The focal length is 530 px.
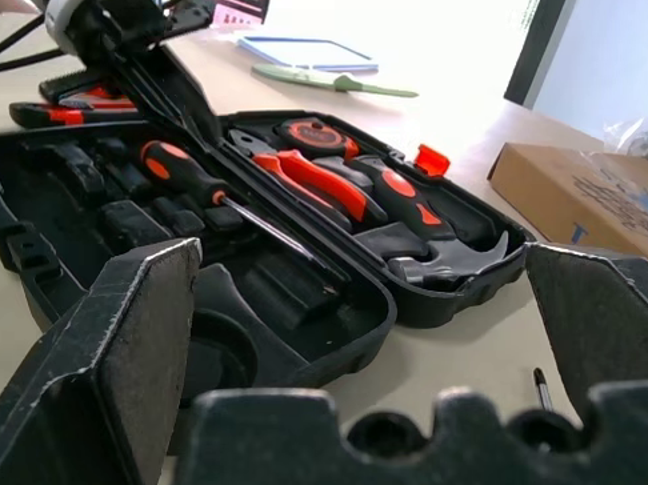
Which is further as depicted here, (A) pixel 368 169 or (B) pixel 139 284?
(A) pixel 368 169

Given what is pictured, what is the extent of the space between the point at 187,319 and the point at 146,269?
23mm

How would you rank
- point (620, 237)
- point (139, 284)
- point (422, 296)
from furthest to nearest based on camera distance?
point (620, 237) > point (422, 296) > point (139, 284)

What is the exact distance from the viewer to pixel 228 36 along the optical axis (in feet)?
2.554

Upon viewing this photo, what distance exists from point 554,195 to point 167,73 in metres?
0.306

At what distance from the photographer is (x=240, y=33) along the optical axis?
0.773 metres

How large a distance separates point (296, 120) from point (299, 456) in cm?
42.2

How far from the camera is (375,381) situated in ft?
0.817

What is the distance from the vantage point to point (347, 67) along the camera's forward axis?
733 millimetres

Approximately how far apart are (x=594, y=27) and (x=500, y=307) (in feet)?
2.750

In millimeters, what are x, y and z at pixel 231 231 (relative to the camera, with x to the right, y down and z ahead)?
(-51, -6, 291)

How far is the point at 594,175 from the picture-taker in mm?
463

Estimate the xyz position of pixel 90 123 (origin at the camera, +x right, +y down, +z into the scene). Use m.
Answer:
(-0.142, -0.072, 0.318)

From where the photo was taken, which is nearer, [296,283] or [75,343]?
[75,343]

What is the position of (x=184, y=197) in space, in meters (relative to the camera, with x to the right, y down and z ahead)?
(-0.081, -0.026, 0.306)

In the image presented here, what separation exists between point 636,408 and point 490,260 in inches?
10.84

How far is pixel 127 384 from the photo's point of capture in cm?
6.4

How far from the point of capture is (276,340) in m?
0.225

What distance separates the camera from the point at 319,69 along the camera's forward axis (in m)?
0.660

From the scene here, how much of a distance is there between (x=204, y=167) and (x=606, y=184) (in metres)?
0.337

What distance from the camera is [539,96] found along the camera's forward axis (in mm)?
1069

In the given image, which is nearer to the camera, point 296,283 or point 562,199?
point 296,283

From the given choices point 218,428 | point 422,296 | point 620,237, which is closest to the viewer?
point 218,428
